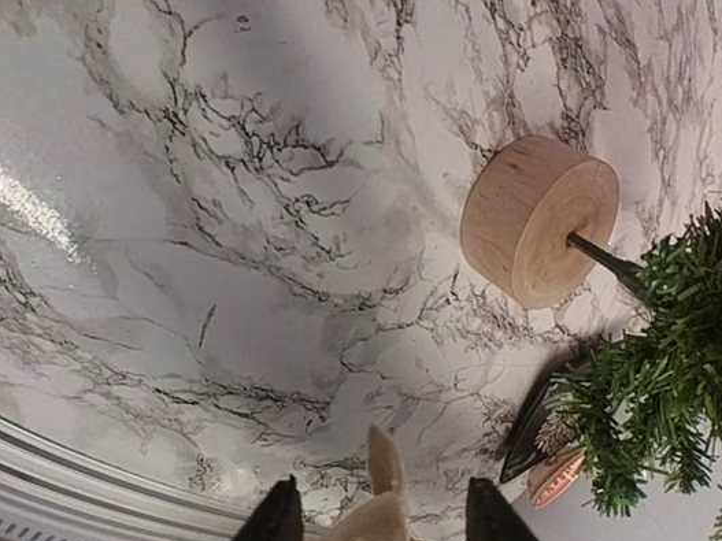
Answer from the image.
[request] Can you tell if pixel column 636, row 8 is closer to the camera than pixel column 688, row 488? Answer yes or no.
[reply] no
[request] Work out how far pixel column 413, row 248 is from the camera's viewpoint. Measure in inches. Number only.
[reply] 11.0
[request] How far does pixel column 406, row 93 lie from the point of view of this shot, in inches? Number only.
[reply] 8.8
[request] Pixel column 439, row 18 and pixel column 548, row 444: which one is nearer to the camera?
[reply] pixel column 439, row 18
[request] How far into the scene is pixel column 176, row 330, counting from the camera, in inches? Number only.
[reply] 9.0
[request] Pixel column 439, row 18 from pixel column 406, row 93, distance, in inches? Number only.
[reply] 1.7
[request] how far is it pixel column 176, row 330 to pixel column 548, row 444
Measure in inches. Number only.
[reply] 21.1
